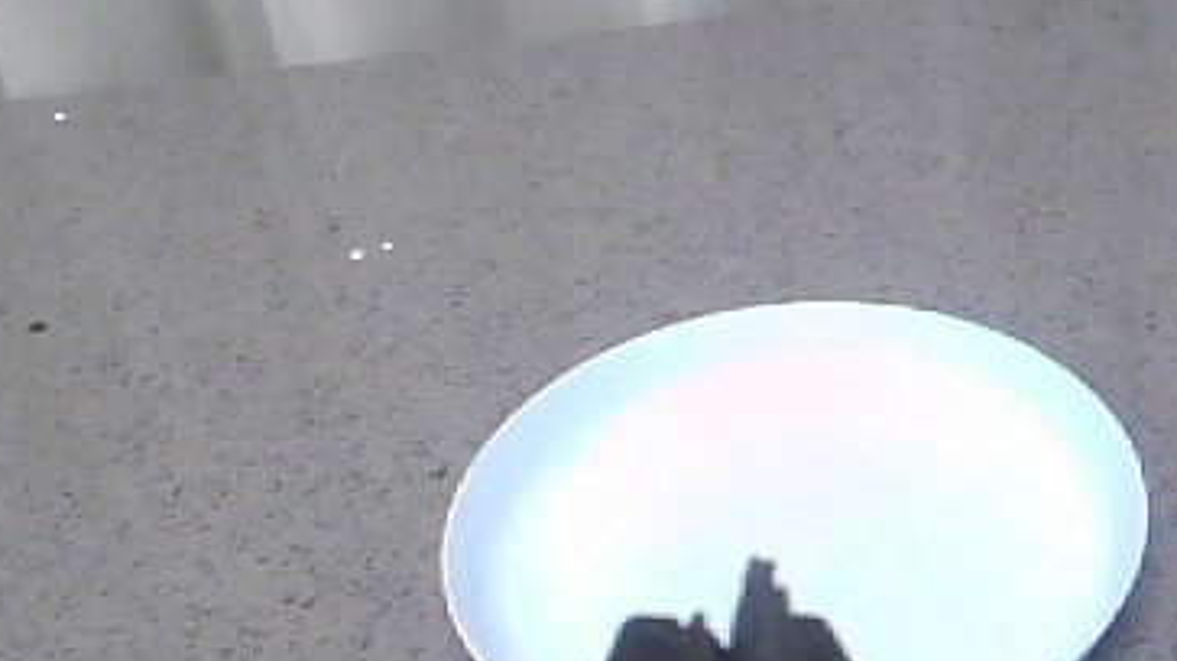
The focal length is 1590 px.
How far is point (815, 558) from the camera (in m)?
0.430
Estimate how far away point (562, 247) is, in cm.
57.9
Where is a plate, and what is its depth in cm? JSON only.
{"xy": [941, 490], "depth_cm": 44.5}
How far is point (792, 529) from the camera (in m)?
0.440
